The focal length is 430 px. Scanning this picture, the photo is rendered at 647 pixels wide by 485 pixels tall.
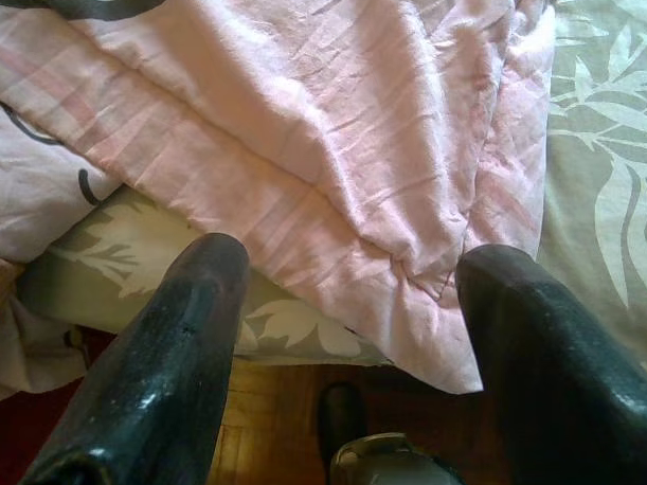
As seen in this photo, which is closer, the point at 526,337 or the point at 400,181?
the point at 526,337

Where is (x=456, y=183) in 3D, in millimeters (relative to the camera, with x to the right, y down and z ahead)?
(72, -32, 231)

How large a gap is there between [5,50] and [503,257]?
0.243 m

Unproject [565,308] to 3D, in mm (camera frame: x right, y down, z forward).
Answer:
(39, 11, 68)

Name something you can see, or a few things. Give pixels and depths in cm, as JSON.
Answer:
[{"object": "pink blanket", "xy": [333, 123], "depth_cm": 23.0}]

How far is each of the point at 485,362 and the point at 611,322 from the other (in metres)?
0.218

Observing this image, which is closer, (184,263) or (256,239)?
(184,263)

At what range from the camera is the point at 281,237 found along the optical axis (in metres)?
0.237

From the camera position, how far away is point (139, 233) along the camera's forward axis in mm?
247

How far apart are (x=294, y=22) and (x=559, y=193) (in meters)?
0.183

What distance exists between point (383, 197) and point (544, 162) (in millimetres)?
95

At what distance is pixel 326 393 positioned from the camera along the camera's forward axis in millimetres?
657

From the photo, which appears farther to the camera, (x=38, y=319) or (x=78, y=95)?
(x=38, y=319)

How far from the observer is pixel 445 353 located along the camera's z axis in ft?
0.750

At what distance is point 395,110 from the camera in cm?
23.2

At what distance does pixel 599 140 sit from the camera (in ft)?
0.839

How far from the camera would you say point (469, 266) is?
0.097m

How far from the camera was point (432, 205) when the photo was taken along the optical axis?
0.229m
